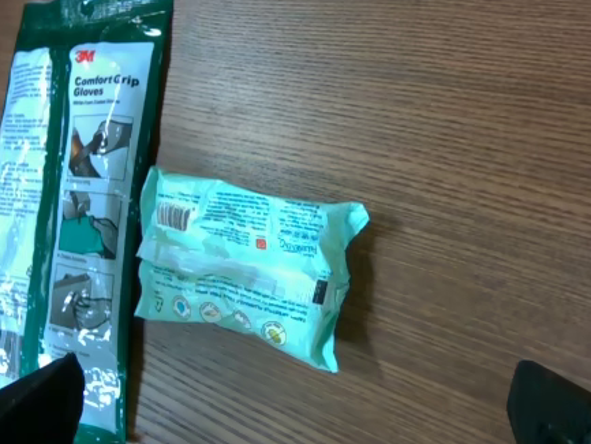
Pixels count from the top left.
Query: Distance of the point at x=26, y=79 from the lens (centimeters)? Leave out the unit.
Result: 30.4
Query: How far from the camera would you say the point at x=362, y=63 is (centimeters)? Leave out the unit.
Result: 22.1
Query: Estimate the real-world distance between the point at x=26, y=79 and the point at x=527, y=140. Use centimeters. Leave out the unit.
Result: 31.5
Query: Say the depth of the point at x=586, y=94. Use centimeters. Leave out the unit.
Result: 18.2
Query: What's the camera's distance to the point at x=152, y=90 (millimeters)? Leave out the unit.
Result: 268
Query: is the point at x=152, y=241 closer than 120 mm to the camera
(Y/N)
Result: N
